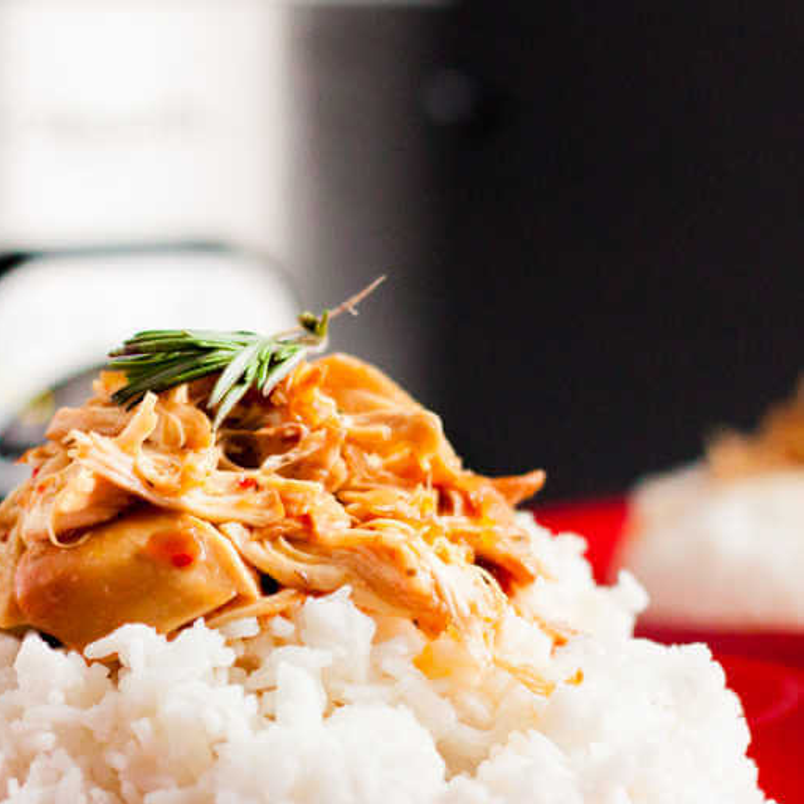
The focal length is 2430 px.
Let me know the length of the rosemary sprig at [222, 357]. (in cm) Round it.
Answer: Approximately 5 centimeters.
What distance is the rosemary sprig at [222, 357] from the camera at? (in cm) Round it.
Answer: Approximately 39 centimeters.
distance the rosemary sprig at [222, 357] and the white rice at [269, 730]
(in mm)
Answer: Approximately 71 millimeters.
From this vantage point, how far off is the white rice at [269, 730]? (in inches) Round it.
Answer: Approximately 14 inches.
